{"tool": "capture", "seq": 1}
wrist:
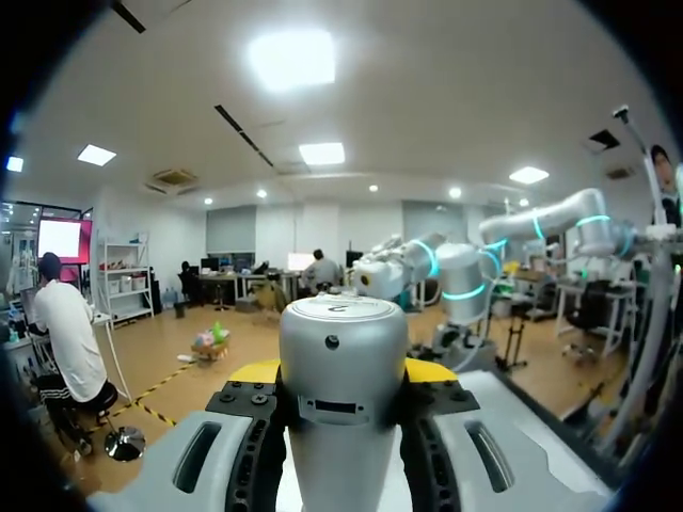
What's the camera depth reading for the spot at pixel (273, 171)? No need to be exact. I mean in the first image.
3.5 meters
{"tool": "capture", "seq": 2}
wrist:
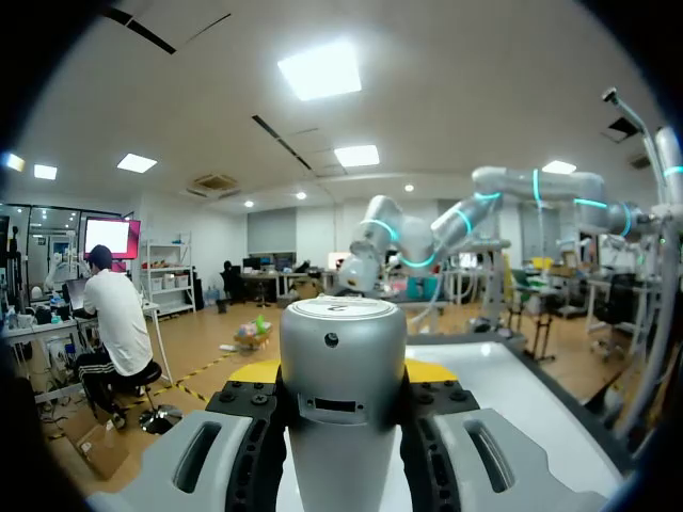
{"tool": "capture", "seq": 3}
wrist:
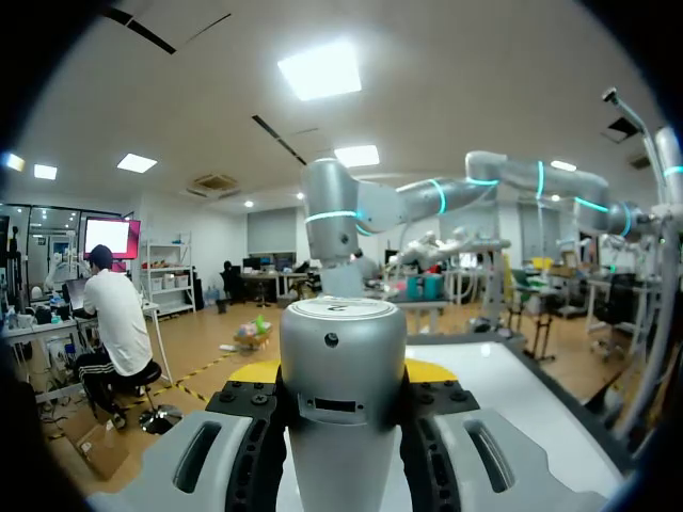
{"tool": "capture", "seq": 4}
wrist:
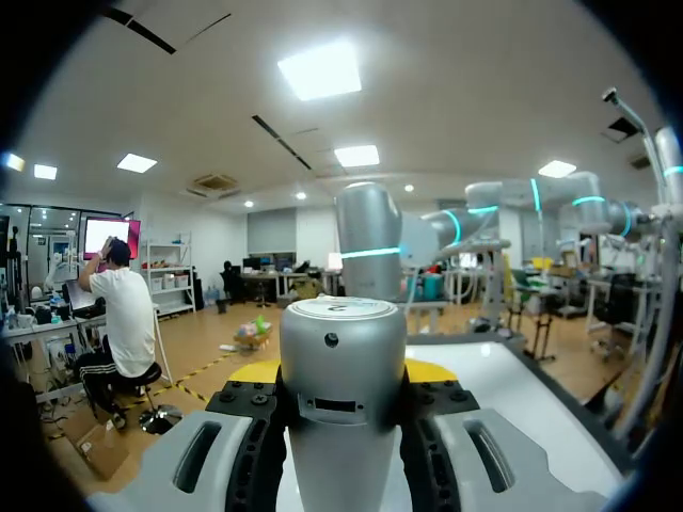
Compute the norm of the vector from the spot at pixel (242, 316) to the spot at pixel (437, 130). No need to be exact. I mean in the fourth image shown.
4.4 meters
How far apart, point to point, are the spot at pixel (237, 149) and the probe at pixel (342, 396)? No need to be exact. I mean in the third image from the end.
3.4 meters
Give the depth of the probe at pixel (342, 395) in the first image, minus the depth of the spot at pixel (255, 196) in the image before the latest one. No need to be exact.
-4.4 meters
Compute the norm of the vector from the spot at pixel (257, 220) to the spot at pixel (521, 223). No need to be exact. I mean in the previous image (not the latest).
6.4 meters
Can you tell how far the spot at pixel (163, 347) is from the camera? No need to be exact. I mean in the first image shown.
2.1 meters
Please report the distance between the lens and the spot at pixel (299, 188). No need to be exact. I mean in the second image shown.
4.3 meters
